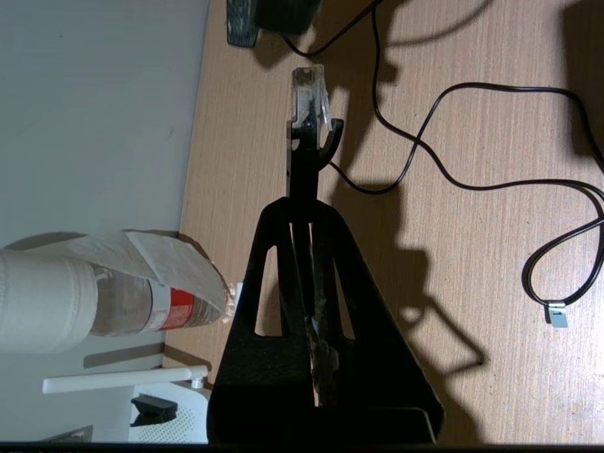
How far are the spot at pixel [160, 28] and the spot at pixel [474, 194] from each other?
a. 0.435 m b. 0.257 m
a.
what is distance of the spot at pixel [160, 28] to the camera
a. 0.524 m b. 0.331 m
a.
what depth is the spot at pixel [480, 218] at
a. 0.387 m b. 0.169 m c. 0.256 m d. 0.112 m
a.
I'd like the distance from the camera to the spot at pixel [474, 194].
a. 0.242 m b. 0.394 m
b.
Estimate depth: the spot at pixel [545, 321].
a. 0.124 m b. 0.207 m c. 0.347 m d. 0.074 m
c.
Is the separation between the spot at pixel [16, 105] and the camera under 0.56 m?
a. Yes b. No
a.
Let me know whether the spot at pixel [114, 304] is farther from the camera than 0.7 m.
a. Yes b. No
b.
